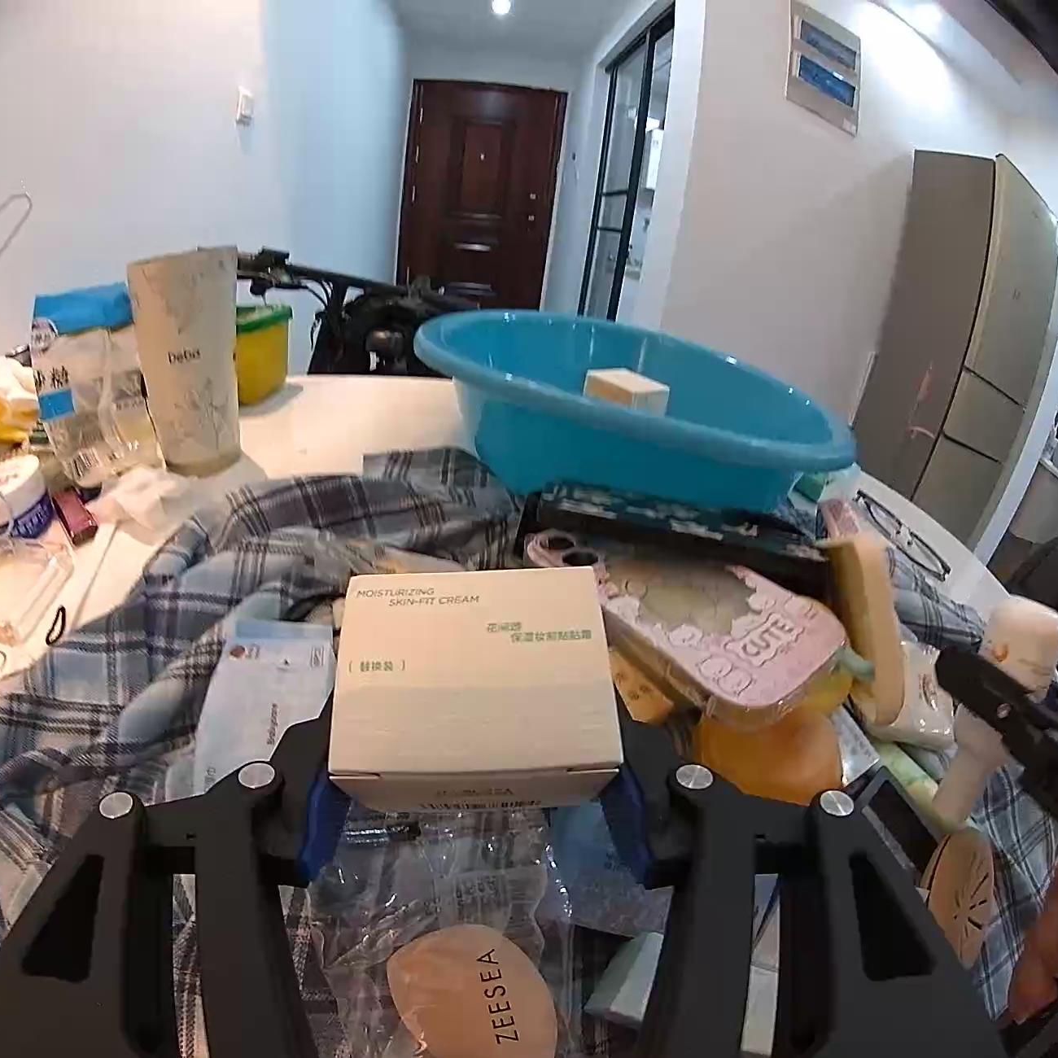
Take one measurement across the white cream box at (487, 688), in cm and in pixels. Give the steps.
Physical size ≈ 5.0 cm
Edge pixels: (333, 692), (612, 685)
Size in pixels = √((612 - 333)² + (692 - 685)²) = 279 px
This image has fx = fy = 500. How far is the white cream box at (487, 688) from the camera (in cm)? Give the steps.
Distance = focal length · physical size / size in pixels = 500 · 5.0 / 279 = 9.0 cm
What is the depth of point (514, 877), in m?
0.12
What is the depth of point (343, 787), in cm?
8.1
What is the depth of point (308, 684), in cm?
15.6
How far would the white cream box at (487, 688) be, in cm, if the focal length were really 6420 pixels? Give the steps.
Distance = focal length · physical size / size in pixels = 6420 · 5.0 / 279 = 115.1 cm
